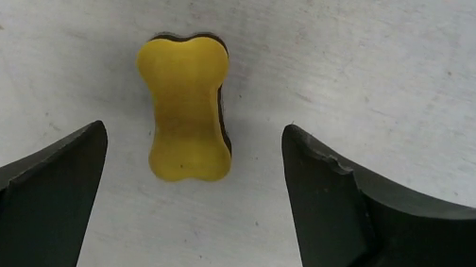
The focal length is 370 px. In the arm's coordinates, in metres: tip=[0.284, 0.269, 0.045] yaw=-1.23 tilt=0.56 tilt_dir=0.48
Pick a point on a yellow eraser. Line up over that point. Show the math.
Yellow eraser: pixel (184, 70)
Where the gripper would land: (198, 115)
Error right in the picture ~ -0.006 m
Error up in the picture ~ 0.021 m
Picture right, in the arm's axes = (cos(yaw), sin(yaw)) = (cos(-1.23), sin(-1.23)) = (0.334, -0.942)
Picture up, in the arm's axes = (-sin(yaw), cos(yaw)) = (0.942, 0.334)
Move = error right * picture right + error up * picture up = -0.006 * (0.334, -0.942) + 0.021 * (0.942, 0.334) = (0.018, 0.013) m
Goal = tip + move = (0.284, 0.269) + (0.018, 0.013) = (0.302, 0.282) m
Length of the move = sqrt(0.018**2 + 0.013**2) = 0.022 m
Lined up before moving (within 0.02 m)? 0.022 >= 0.02, so no
